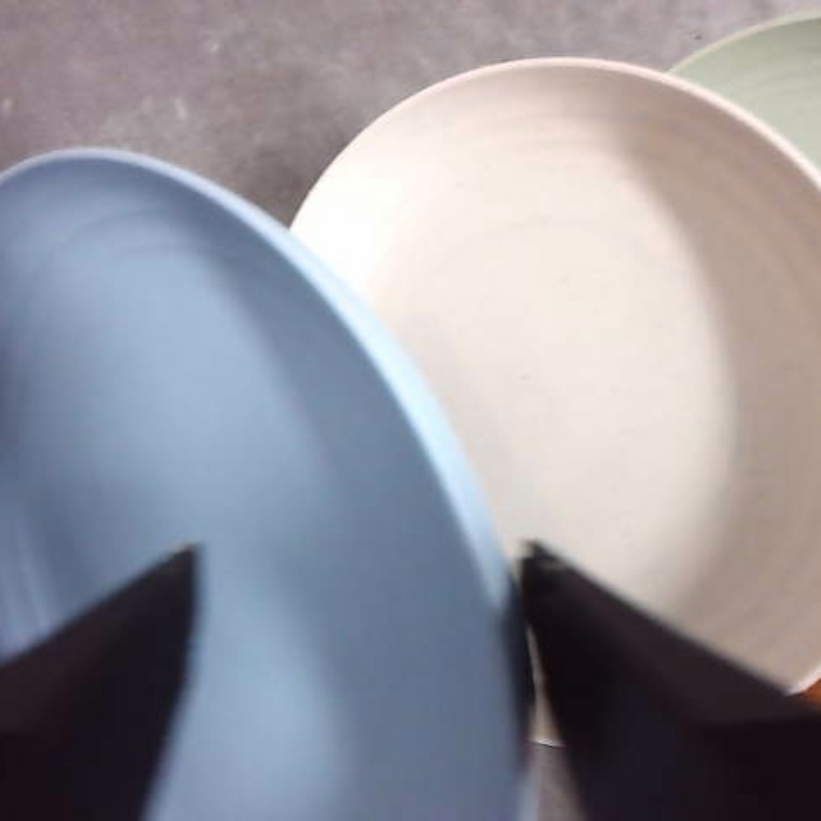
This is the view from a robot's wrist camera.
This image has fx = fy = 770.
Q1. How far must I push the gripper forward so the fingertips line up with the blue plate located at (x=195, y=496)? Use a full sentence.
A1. The gripper's remaining advance to be level with the blue plate located at (x=195, y=496) is 0.05 meters.

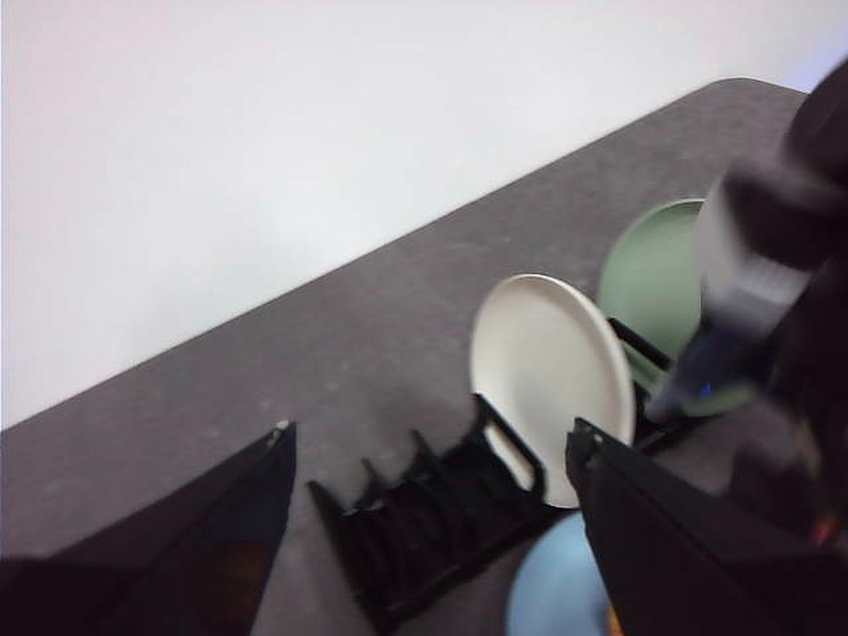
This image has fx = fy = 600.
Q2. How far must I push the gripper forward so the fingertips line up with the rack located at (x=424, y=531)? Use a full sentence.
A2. The gripper's remaining advance to be level with the rack located at (x=424, y=531) is 0.33 meters.

